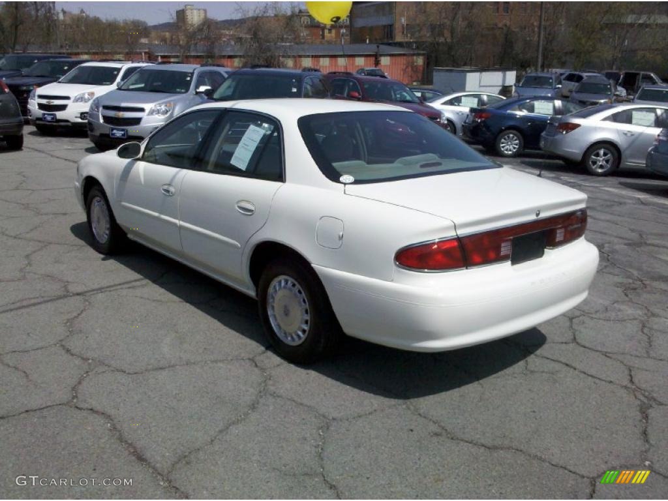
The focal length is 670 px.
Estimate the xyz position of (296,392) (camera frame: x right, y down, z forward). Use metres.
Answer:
(-0.21, 0.81, 3.85)

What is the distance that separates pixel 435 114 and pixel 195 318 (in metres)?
11.0

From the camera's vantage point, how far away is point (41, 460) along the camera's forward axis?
313cm

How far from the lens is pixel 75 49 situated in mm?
42312

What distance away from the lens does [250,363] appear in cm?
421

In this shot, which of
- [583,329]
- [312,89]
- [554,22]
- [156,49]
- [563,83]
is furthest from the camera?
[554,22]

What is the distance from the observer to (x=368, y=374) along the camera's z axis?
4098mm

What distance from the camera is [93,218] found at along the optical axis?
20.9 ft

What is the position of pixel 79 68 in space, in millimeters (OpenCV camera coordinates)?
(-6104, -4369, 16125)

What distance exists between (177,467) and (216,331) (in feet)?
5.32

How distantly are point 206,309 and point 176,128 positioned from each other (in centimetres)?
150

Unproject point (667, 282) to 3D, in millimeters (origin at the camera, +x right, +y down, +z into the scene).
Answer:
(2992, 290, 6035)

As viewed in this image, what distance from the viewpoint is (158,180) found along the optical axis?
522 centimetres

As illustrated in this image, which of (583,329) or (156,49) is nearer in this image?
(583,329)

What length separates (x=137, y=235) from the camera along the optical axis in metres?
5.71

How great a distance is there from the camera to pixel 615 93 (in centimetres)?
3056

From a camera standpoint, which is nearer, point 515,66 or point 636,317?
point 636,317

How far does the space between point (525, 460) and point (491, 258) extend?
1.04 meters

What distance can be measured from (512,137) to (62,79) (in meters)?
10.6

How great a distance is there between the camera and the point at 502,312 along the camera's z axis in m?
3.60

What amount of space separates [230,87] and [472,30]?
149 ft

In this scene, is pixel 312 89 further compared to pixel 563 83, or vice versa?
pixel 563 83

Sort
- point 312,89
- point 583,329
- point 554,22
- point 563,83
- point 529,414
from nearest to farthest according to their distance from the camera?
point 529,414, point 583,329, point 312,89, point 563,83, point 554,22
